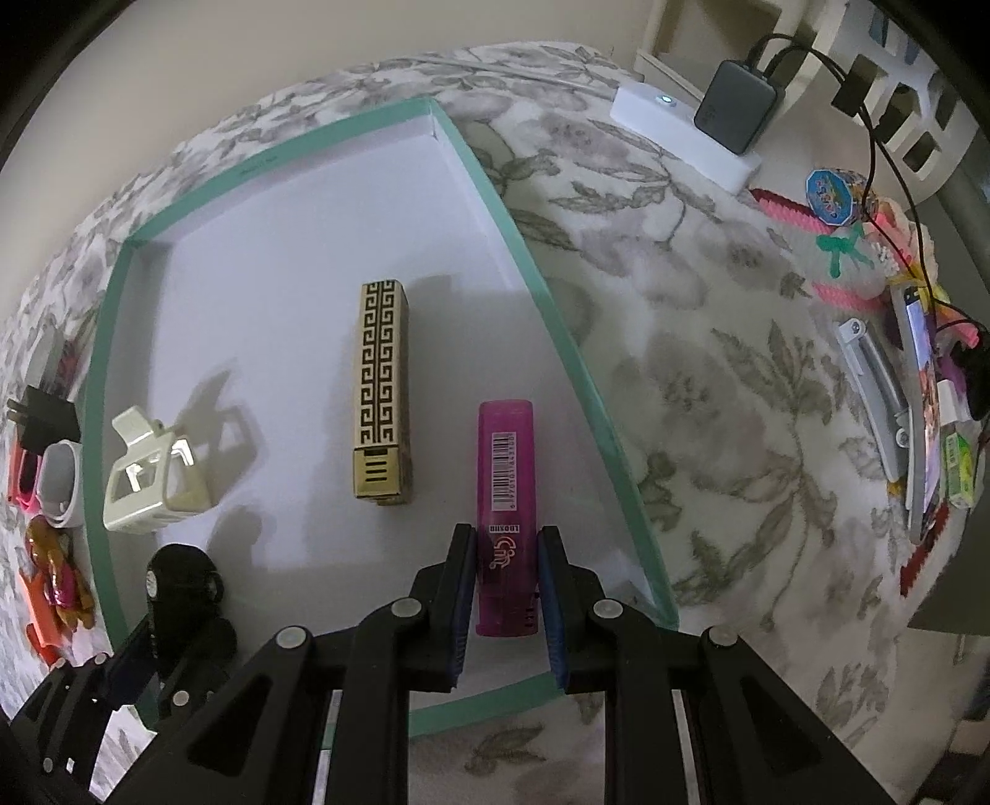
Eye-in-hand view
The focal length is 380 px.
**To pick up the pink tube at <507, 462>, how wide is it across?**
1.8 cm.

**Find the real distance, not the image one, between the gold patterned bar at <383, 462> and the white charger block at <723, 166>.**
27.8 cm.

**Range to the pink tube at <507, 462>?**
12.2 cm.

